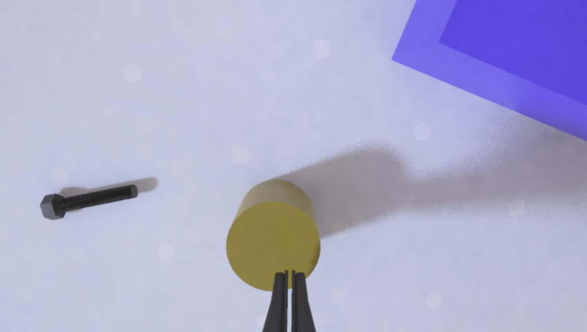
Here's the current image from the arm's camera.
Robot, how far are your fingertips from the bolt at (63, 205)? 8.4 centimeters
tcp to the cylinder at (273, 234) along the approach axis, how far 1.1 centimeters
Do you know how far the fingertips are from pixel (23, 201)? 10.2 centimeters
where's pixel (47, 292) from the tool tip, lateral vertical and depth Left by 8.9 centimeters, then down by 2.8 centimeters, then forward by 3.2 centimeters
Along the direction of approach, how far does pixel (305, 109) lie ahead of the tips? 4.8 centimeters
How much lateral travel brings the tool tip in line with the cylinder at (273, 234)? Left by 0.5 centimeters
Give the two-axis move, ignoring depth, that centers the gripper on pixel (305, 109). Right by 0.5 centimeters, then up by 3.6 centimeters
